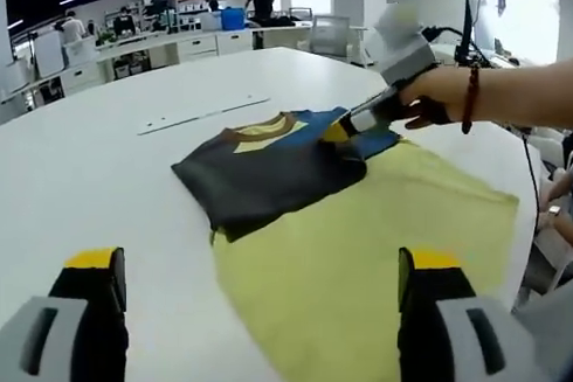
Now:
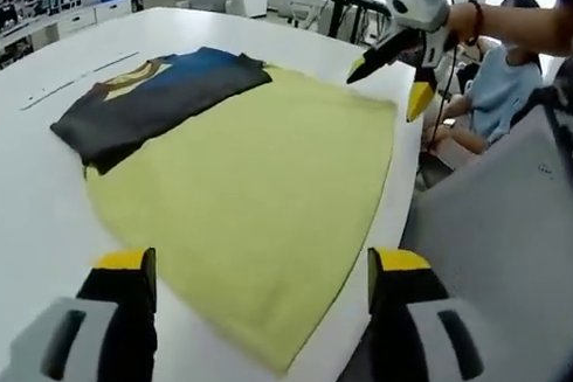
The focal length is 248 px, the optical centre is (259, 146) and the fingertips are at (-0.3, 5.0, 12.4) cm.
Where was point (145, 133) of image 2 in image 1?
[282, 206]
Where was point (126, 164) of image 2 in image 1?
[258, 236]
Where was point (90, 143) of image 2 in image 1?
[220, 202]
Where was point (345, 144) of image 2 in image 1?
[469, 246]
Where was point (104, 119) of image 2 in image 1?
[236, 177]
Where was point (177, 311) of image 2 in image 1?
out of view
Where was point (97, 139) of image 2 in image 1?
[228, 200]
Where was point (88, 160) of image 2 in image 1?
[217, 223]
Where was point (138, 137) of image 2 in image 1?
[274, 209]
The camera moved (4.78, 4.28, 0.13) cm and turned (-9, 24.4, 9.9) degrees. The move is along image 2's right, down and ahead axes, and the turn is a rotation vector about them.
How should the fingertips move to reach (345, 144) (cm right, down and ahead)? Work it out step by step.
Match in image 1: (469, 246)
Lens distortion: too large to triangulate
Estimated depth ≈ 27.8 cm
Right of the camera ≈ 10.1 cm
Down from the camera ≈ -0.3 cm
From the fingertips = (right, down, depth) - fingertips = (10.1, -0.3, 27.8) - (-0.3, 5.0, 12.4) = (10.4, -5.3, 15.4) cm
Is that point where the fingertips would close? no
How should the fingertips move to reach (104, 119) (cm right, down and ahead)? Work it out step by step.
Match in image 1: (236, 177)
Lens distortion: too large to triangulate
Estimated depth ≈ 27.2 cm
Right of the camera ≈ -19.8 cm
Down from the camera ≈ -3.5 cm
From the fingertips = (right, down, depth) - fingertips = (-19.8, -3.5, 27.2) - (-0.3, 5.0, 12.4) = (-19.5, -8.5, 14.8) cm
Is that point where the fingertips would close? no
